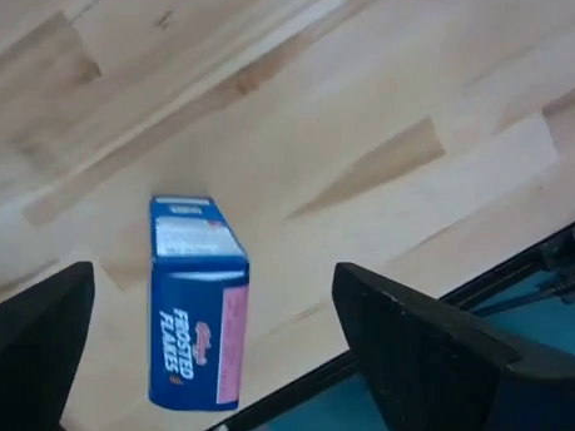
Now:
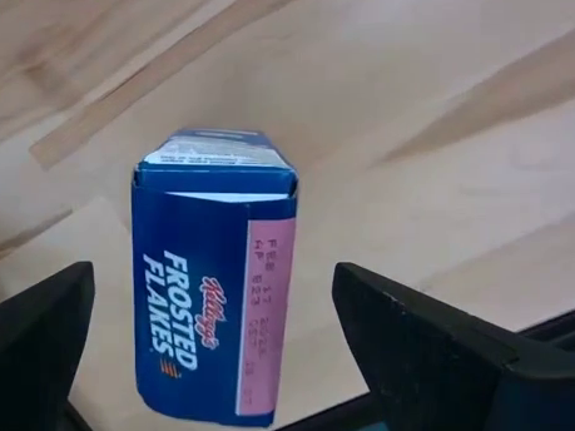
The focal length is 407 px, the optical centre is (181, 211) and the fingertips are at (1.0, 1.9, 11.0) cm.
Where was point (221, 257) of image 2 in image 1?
[207, 310]
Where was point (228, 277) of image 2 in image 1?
[212, 322]
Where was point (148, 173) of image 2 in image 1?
[162, 263]
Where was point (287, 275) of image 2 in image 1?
[244, 318]
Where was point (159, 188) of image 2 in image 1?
[168, 272]
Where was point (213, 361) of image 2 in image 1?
[203, 372]
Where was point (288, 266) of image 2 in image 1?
[245, 313]
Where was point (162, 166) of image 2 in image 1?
[169, 257]
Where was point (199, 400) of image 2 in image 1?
[194, 397]
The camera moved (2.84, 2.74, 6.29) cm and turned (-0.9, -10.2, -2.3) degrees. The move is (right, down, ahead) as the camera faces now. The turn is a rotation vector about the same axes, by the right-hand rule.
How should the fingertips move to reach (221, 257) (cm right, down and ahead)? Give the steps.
In image 1: (207, 310)
Lens distortion: small
With the camera's turn undone = (207, 310) rotated by (0.9, 10.2, 2.3) degrees = (277, 308)
Parallax in x = 277 - 221 = 56 px
Pixels from centre = 277 - 181 = 96 px
Depth = (focal length × move right - pixels from centre × move ahead) / parallax = (407 × 2.84 - 96 × 6.29) / 56 = (1155.88 - 603.84) / 56 = 552.04 / 56 = 9.9 cm
Right of the camera = (x - centre x) × depth / focal length = (221 - 181) × 9.9 / 407 = 1.0 cm
Down from the camera = (y - centre y) × depth / focal length = (257 - 211) × 9.9 / 407 = 1.1 cm
Offset = (right, down, depth) - fingertips = (1.0, 1.1, 9.9) - (1.0, 1.9, 11.0) = (0.0, -0.8, -1.1) cm
Between the fingers? maybe
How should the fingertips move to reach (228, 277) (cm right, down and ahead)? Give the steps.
In image 1: (212, 322)
Lens distortion: small
With the camera's turn undone = (212, 322) rotated by (0.9, 10.2, 2.3) degrees = (282, 321)
Parallax in x = 282 - 228 = 54 px
Pixels from centre = 282 - 181 = 101 px
Depth = (focal length × move right - pixels from centre × move ahead) / parallax = (407 × 2.84 - 101 × 6.29) / 54 = (1155.88 - 635.29) / 54 = 520.59 / 54 = 9.6 cm
Right of the camera = (x - centre x) × depth / focal length = (228 - 181) × 9.6 / 407 = 1.1 cm
Down from the camera = (y - centre y) × depth / focal length = (277 - 211) × 9.6 / 407 = 1.6 cm
Offset = (right, down, depth) - fingertips = (1.1, 1.6, 9.6) - (1.0, 1.9, 11.0) = (0.1, -0.3, -1.4) cm
Between the fingers? yes
